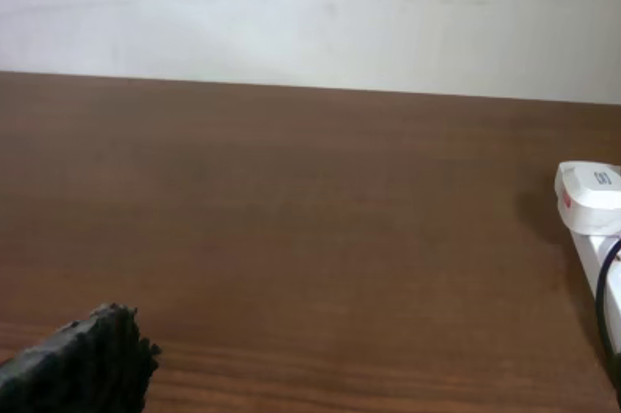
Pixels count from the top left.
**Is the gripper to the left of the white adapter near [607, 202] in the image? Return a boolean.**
True

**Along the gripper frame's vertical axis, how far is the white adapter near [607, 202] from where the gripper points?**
Down: 10.5 centimetres

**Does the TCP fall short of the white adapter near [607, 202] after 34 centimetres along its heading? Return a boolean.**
False

